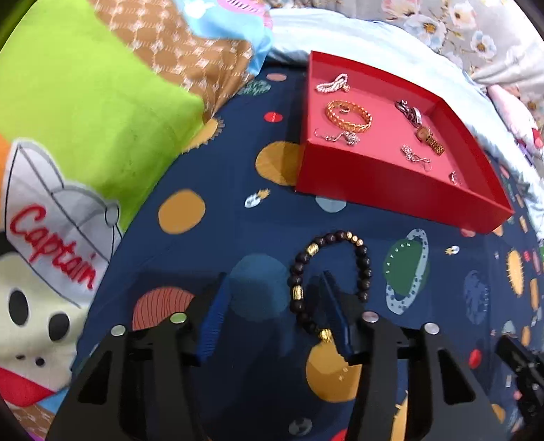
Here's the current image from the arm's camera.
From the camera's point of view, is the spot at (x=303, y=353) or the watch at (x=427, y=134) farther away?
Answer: watch at (x=427, y=134)
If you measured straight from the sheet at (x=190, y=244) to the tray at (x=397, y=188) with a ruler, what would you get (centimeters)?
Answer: 15.0
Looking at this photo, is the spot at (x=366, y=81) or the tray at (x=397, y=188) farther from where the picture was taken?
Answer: spot at (x=366, y=81)
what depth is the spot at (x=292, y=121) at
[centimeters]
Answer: 21.3
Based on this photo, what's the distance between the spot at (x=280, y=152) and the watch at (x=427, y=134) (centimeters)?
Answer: 20.9
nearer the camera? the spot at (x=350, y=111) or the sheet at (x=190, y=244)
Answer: sheet at (x=190, y=244)
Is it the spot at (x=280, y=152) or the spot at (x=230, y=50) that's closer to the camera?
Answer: spot at (x=280, y=152)
